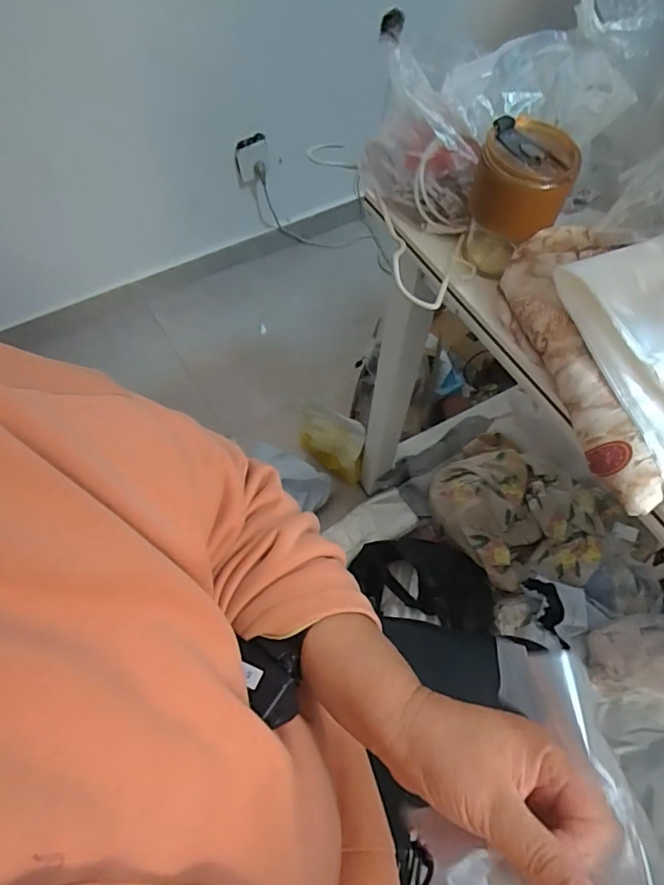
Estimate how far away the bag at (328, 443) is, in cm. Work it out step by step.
Edge pixels: (304, 410), (356, 485)
Actual size: about 20.9 cm
Size in pixels = sqrt((356 - 304)^2 + (485 - 410)^2) = 91 px
Focal length: about 510 px
Depth = focal length * actual size / size in pixels = 510 * 20.9 / 91 = 117.1 cm
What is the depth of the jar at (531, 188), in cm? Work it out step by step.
Edge pixels: (546, 123), (499, 238)
Actual size: about 11.7 cm
Size in pixels = sqrt((546 - 499)^2 + (238 - 123)^2) = 124 px
Depth = focal length * actual size / size in pixels = 510 * 11.7 / 124 = 48.1 cm
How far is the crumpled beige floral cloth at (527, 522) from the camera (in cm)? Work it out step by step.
Edge pixels: (435, 475), (597, 568)
Actual size: about 39.2 cm
Size in pixels = sqrt((597 - 435)^2 + (568 - 475)^2) = 187 px
Depth = focal length * actual size / size in pixels = 510 * 39.2 / 187 = 106.9 cm
